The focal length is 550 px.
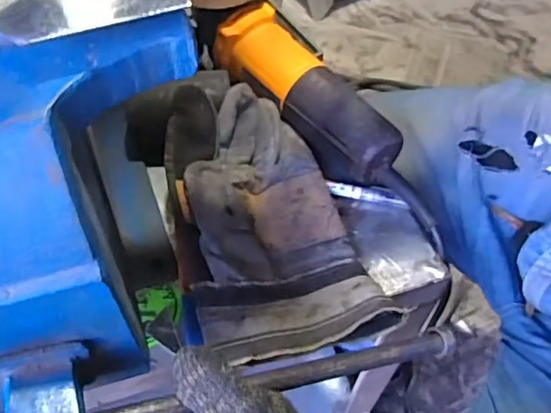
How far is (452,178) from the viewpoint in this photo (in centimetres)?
56.1

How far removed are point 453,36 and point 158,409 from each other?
1.418 meters

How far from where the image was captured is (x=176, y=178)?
17.84 inches

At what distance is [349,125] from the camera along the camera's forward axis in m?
0.490

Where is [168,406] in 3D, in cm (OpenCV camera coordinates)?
(-6.2, 11.5, 30.8)

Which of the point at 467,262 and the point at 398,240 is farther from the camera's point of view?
the point at 467,262

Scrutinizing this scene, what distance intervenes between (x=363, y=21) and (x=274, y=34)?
3.489 feet

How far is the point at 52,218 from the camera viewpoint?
0.755ft

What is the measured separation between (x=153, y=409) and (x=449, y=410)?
746mm

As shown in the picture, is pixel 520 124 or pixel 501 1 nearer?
pixel 520 124

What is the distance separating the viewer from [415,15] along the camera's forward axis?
1.560 metres

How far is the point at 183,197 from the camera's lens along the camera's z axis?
446 mm

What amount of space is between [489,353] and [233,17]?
749 millimetres

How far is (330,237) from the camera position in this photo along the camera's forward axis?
0.473 m

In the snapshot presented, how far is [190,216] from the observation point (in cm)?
44.2

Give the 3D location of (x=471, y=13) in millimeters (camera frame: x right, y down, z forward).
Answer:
(502, -500, 1564)

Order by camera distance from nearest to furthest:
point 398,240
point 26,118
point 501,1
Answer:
point 26,118 < point 398,240 < point 501,1

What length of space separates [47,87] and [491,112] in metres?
0.459

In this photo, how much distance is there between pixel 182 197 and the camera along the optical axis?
446mm

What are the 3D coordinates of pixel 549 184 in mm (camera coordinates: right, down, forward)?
(248, -18, 550)

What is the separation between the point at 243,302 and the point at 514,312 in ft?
0.808

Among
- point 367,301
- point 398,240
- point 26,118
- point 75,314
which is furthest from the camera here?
point 398,240

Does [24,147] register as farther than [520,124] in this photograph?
No
